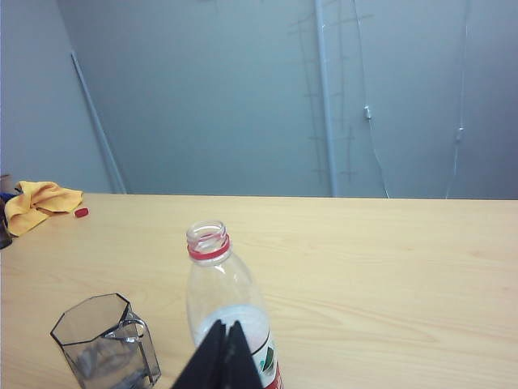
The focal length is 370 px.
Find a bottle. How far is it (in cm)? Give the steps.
Pixel: (223, 293)
Edges: (188, 318), (262, 299)
Apparent size = sqrt((262 - 188)^2 + (318 - 299)^2) = 76 px
Actual size: about 5.9 cm
Distance from the camera = focal length * actual size / apparent size = 370 * 5.9 / 76 = 28.7 cm
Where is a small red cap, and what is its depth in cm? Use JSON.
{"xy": [79, 212], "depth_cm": 96.2}
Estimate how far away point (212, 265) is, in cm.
26.8
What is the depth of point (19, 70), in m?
2.093
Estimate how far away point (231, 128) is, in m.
2.153
